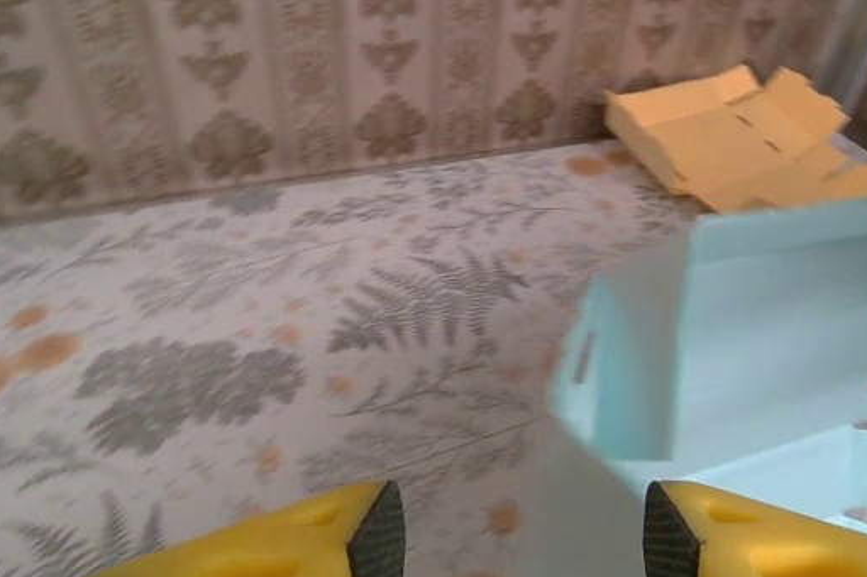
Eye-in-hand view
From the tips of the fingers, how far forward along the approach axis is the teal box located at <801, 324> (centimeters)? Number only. 11.5
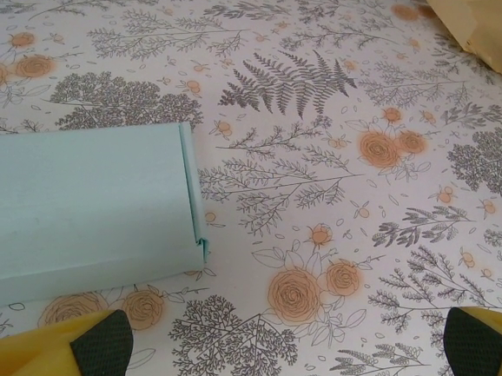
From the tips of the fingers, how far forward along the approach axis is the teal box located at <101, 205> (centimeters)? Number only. 11.9
